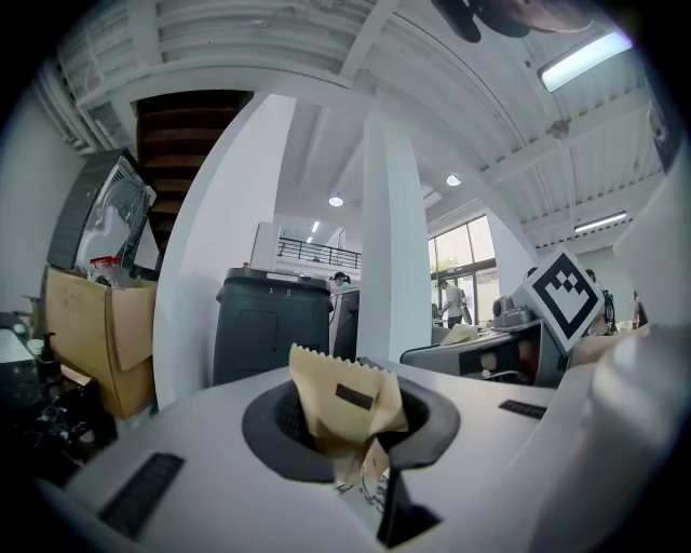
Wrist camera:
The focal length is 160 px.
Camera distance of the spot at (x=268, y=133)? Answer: 1135mm.
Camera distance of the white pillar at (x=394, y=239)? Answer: 573mm.
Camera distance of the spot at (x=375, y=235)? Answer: 682mm.
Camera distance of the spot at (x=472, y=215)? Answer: 4750mm.
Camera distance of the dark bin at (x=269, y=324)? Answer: 642mm.
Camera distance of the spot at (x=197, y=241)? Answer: 556mm.
